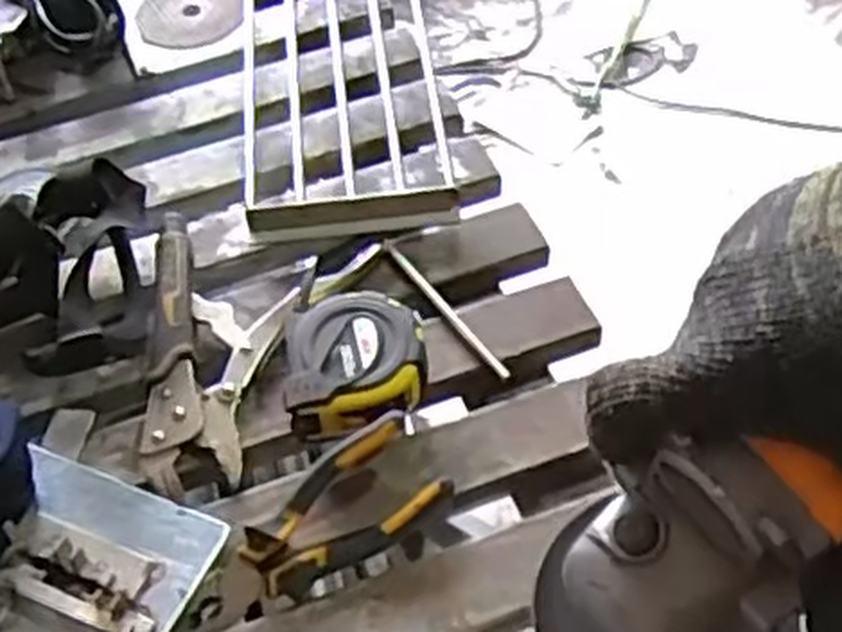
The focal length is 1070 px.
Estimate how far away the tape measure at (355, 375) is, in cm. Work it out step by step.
Edge pixels: (341, 293), (341, 437)
Physical size parallel to the image plane: about 8.7 cm
Size in the image = 437 - 293 = 144 px
Depth = focal length * physical size / size in the image = 1070 * 8.7 / 144 = 64.6 cm
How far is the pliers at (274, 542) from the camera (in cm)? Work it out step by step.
Edge pixels: (208, 628), (435, 478)
Physical size parallel to the image plane: about 14.8 cm
Size in the image = sqrt((435 - 208)^2 + (628 - 478)^2) = 272 px
Depth = focal length * physical size / size in the image = 1070 * 14.8 / 272 = 58.2 cm
